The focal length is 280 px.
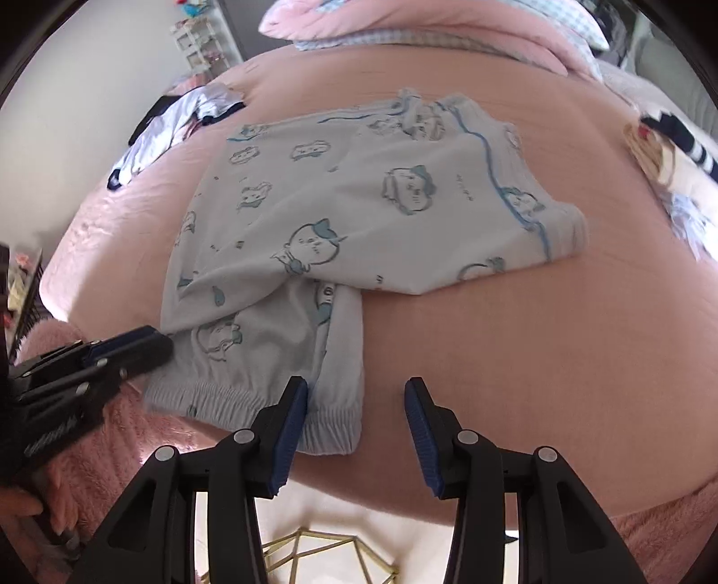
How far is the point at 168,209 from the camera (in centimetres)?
27.6

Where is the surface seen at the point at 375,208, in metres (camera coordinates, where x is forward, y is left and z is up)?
(0.154, -0.012, 0.062)

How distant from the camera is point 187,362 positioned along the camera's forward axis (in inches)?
5.40

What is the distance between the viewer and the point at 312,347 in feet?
0.45

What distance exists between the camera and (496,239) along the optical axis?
0.14 meters

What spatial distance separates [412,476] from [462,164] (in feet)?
0.63

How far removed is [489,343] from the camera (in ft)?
0.46

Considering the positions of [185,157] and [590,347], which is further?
[185,157]

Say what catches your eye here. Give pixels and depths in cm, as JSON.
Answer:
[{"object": "pink bed", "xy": [515, 337], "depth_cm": 13.6}, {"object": "pale blue printed garment", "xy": [359, 210], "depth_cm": 15.3}]

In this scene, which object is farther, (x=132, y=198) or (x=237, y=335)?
(x=132, y=198)

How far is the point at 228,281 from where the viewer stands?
0.15m

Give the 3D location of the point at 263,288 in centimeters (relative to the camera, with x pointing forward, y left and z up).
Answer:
(14.4, 4.9, 1.4)

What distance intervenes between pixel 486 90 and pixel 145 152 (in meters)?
0.64

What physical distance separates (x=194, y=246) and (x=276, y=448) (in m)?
0.17

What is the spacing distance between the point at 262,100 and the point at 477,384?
0.57 meters

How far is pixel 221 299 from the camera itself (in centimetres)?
14.7

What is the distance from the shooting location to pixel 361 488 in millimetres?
121

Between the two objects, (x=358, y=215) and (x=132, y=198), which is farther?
(x=132, y=198)
